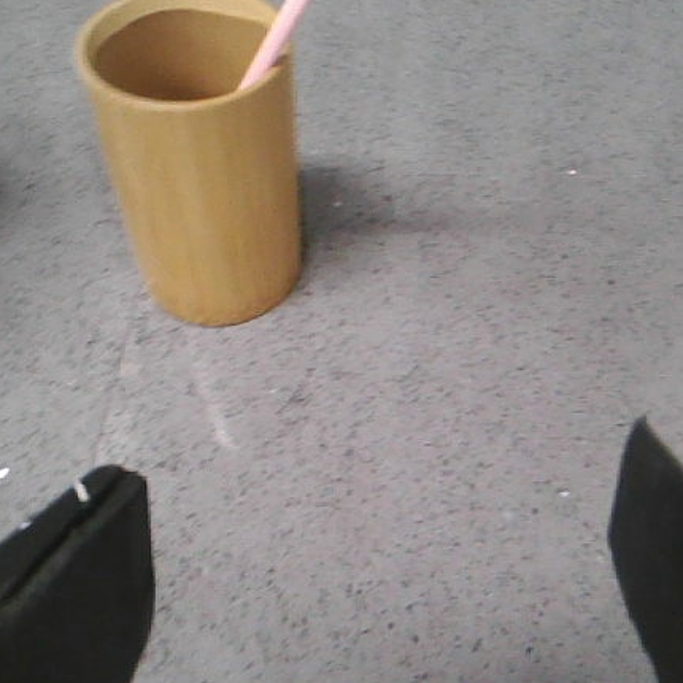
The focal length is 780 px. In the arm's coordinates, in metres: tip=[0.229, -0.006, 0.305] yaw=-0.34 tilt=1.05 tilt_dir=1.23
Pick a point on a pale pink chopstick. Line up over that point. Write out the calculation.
Pale pink chopstick: at (291, 5)
Going straight down, the gripper lands: below the picture
Offset right in the picture ≈ -0.026 m
Offset up in the picture ≈ 0.199 m
Picture right, in the arm's axes = (cos(yaw), sin(yaw)) = (cos(-0.34), sin(-0.34)) = (0.943, -0.333)
Picture up, in the arm's axes = (-sin(yaw), cos(yaw)) = (0.333, 0.943)
Move = offset right × picture right + offset up × picture up = -0.026 × (0.943, -0.333) + 0.199 × (0.333, 0.943) = (0.042, 0.196) m
New position = tip + move = (0.229, -0.006) + (0.042, 0.196) = (0.271, 0.190) m
Length of the move = √(0.042² + 0.196²) = 0.200 m
Lined up to begin with (within 0.02 m)? 0.200 ≥ 0.02, so no
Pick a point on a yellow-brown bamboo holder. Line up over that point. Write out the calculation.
Yellow-brown bamboo holder: at (199, 151)
Going straight down, the gripper lands: below the picture
Offset right in the picture ≈ -0.064 m
Offset up in the picture ≈ 0.178 m
Picture right, in the arm's axes = (cos(yaw), sin(yaw)) = (cos(-0.34), sin(-0.34)) = (0.943, -0.333)
Picture up, in the arm's axes = (-sin(yaw), cos(yaw)) = (0.333, 0.943)
Move = offset right × picture right + offset up × picture up = -0.064 × (0.943, -0.333) + 0.178 × (0.333, 0.943) = (-0.001, 0.189) m
New position = tip + move = (0.229, -0.006) + (-0.001, 0.189) = (0.228, 0.183) m
Length of the move = √((-0.001)² + 0.189²) = 0.189 m
Lined up to begin with (within 0.02 m)? 0.189 ≥ 0.02, so no
